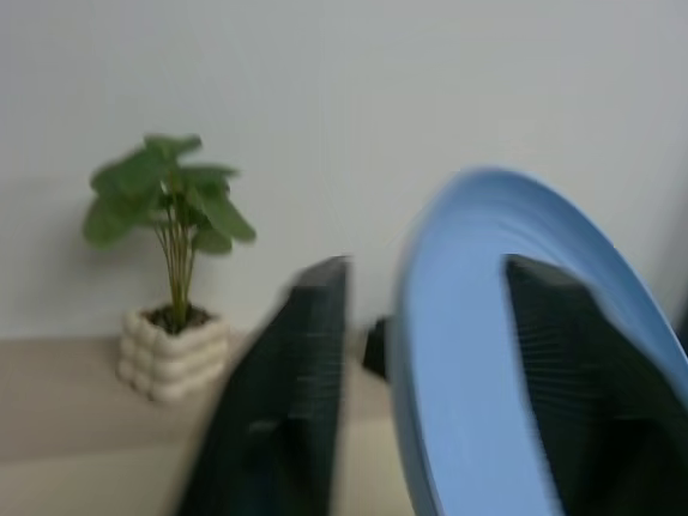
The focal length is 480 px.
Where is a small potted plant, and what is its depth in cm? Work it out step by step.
Location: (174, 345)
Edges: (145, 137), (206, 383)
Apparent size = sqrt((206 - 145)^2 + (383 - 137)^2) = 253 px
Real size: about 27.8 cm
Distance = focal length * real size / apparent size = 480 * 27.8 / 253 = 52.7 cm
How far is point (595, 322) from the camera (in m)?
0.072
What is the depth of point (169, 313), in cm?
52.5
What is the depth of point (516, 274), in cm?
9.8
